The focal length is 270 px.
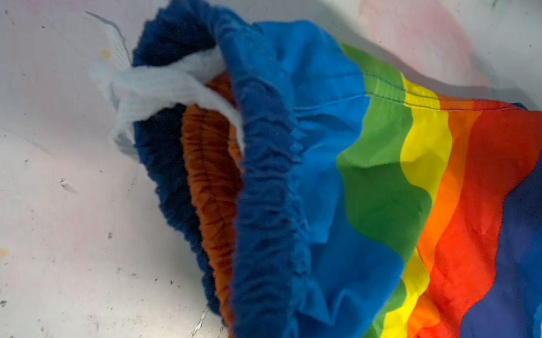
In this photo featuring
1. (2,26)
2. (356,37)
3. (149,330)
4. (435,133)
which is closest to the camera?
(2,26)

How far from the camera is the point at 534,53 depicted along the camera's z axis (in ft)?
1.015

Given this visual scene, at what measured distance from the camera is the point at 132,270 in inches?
6.45

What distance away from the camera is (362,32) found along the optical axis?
21.9 cm

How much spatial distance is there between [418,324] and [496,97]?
23.0 cm

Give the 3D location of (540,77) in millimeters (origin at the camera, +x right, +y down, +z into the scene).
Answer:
(299, -95, 318)

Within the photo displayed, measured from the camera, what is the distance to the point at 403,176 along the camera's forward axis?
0.217m

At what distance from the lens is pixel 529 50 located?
1.000 feet

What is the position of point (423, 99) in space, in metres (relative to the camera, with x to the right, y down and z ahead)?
(0.127, -0.054, 0.235)

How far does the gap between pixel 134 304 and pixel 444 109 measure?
28.8 cm

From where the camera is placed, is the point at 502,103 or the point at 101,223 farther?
the point at 502,103

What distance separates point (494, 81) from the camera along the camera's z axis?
0.943 ft

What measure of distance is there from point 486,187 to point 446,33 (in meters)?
0.143

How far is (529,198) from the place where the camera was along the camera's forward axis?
10.73 inches

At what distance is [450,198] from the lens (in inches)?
10.48

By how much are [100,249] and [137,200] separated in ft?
0.111

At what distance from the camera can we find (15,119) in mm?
135

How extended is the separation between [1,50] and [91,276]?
122mm

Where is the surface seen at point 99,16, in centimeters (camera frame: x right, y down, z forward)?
(-9.5, -7.9, 14.7)

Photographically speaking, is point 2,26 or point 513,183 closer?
point 2,26

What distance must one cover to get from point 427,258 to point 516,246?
92 mm

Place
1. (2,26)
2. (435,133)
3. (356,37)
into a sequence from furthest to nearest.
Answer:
(435,133) > (356,37) > (2,26)

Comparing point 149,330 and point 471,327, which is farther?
point 471,327
